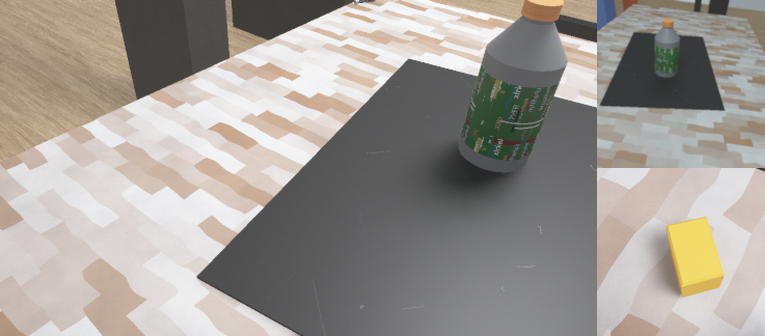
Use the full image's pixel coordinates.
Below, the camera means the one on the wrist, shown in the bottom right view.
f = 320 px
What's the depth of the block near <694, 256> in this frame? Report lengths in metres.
0.144 m

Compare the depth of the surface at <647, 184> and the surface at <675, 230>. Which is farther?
The surface at <647, 184>

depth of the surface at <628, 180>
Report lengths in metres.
0.188 m

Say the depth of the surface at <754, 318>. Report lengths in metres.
0.161 m

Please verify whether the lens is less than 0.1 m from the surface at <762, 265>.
No

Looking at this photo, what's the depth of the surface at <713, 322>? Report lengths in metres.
0.161 m

